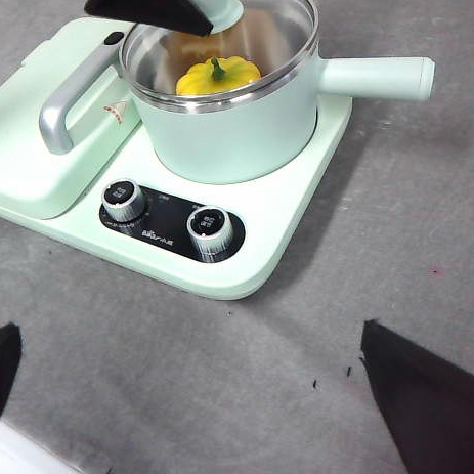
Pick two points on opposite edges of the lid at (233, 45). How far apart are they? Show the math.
True span ≈ 15.2 cm
Edge pixels: (133, 90), (316, 9)
Apparent span = √((316 − 133)² + (90 − 9)²) = 200 px
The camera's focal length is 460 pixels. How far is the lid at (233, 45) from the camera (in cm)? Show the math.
Depth = focal length × true span ÷ apparent span = 460 × 15.2 ÷ 200 = 35.0 cm
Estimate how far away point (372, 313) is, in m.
0.354
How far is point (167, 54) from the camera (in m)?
0.406
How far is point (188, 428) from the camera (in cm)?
33.4
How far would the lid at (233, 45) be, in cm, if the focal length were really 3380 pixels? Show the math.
Depth = focal length × true span ÷ apparent span = 3380 × 15.2 ÷ 200 = 256.9 cm
